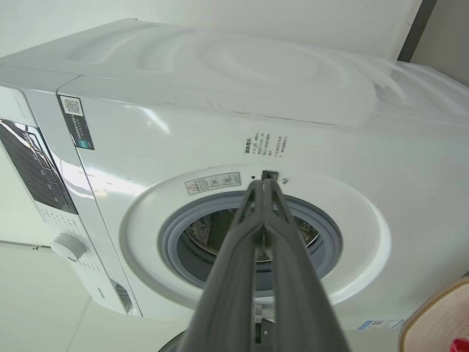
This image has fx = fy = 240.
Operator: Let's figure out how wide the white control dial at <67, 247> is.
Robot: It's about 52 millimeters across.
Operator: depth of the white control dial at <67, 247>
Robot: I'd say 404 millimeters.
